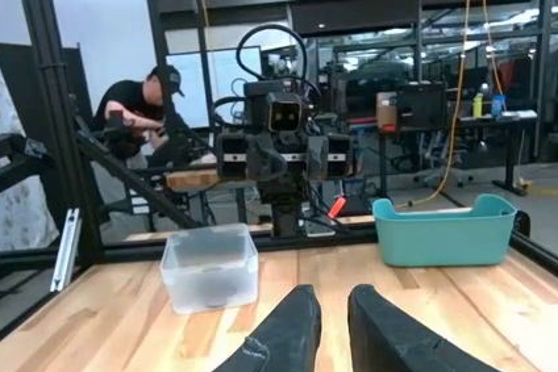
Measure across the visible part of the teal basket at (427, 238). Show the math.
Actual span ≈ 18.5 cm
Edge pixels: (378, 232), (512, 229)
Span in the image = √((512 - 378)² + (232 - 229)²) = 134 px
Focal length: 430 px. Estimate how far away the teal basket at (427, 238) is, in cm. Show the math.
Distance from the camera = focal length · actual span / span in the image = 430 · 18.5 / 134 = 59.4 cm
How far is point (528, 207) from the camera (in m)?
3.689
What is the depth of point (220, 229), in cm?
71.7
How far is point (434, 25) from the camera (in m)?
3.720
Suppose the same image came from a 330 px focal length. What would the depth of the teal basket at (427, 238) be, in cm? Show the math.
Distance from the camera = focal length · actual span / span in the image = 330 · 18.5 / 134 = 45.6 cm
